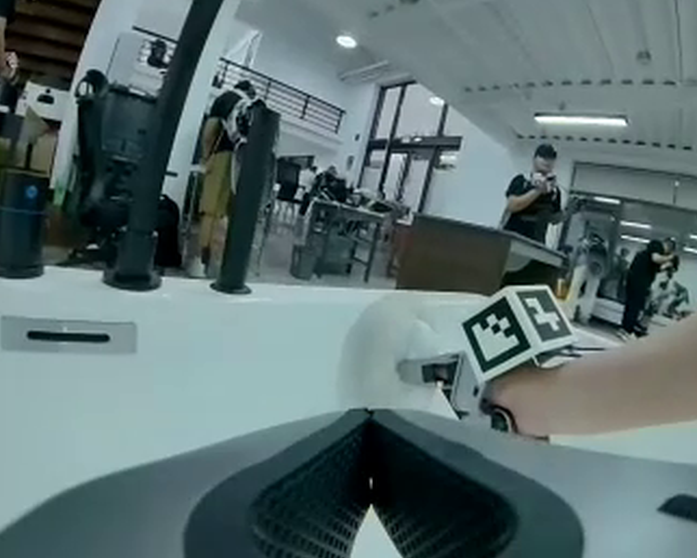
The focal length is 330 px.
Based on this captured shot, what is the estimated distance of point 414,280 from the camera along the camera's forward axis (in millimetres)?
1320

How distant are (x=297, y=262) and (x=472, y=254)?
2.030 meters

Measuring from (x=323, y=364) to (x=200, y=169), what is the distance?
2418 millimetres

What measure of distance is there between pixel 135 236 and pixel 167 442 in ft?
0.639

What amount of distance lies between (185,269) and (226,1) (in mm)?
2209

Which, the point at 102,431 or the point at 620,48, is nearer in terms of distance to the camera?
the point at 102,431

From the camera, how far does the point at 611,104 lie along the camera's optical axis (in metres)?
2.934

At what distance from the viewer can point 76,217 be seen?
1.421m

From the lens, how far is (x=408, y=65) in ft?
10.930

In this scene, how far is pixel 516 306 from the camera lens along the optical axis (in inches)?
9.79

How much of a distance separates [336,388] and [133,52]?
4416mm

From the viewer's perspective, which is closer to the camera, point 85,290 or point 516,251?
point 85,290

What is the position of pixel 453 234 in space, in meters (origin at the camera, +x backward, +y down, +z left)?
(-1.182, -0.165, -0.395)

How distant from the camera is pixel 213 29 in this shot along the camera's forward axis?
2.093 metres

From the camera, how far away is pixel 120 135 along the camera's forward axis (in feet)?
7.266

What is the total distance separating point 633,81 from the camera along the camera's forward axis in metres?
2.330

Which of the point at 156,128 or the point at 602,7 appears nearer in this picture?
the point at 156,128

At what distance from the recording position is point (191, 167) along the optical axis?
92.92 inches

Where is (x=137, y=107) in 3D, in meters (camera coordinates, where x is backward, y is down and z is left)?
(-2.207, -1.372, 1.740)

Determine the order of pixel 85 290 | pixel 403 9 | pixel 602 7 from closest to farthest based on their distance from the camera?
pixel 85 290 → pixel 602 7 → pixel 403 9

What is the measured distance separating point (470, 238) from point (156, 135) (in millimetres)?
1077

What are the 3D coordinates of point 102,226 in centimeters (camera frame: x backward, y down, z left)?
(-151.1, -26.3, 131.4)

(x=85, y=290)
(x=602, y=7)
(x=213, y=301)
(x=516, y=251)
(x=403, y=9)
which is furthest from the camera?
(x=403, y=9)
